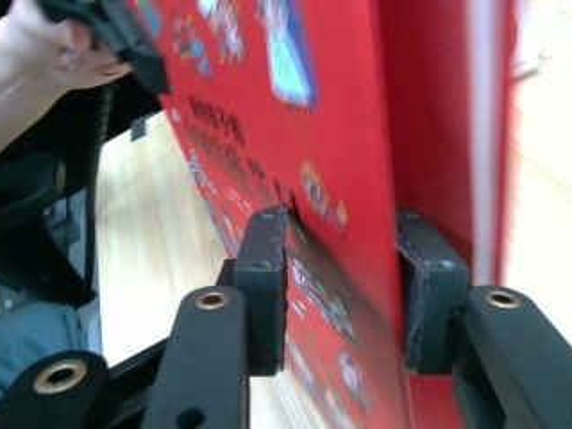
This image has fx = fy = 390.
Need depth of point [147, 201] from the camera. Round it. approx. 46 centimeters
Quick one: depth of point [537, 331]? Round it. approx. 6 centimeters
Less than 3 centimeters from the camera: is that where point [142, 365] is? no
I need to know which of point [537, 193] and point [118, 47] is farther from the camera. point [537, 193]
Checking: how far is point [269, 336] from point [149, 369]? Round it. approx. 2 centimeters
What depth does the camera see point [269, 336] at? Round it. approx. 8 centimeters
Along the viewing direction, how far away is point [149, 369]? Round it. approx. 7 centimeters
